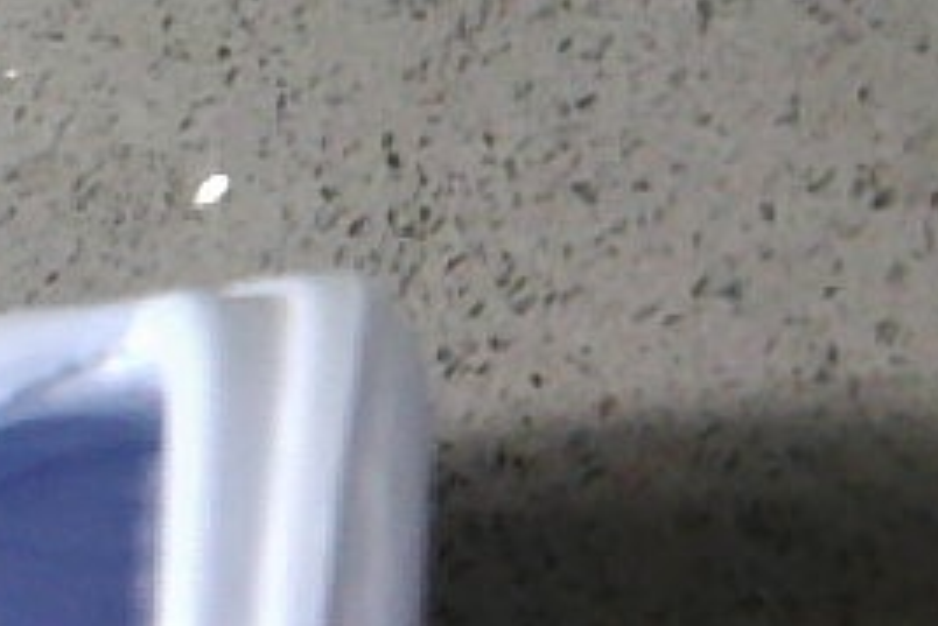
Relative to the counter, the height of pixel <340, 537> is 10.8cm.
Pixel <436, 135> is 0.0cm above the counter.
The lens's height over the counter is 17.6cm.
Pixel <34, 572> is 7.5cm above the counter.
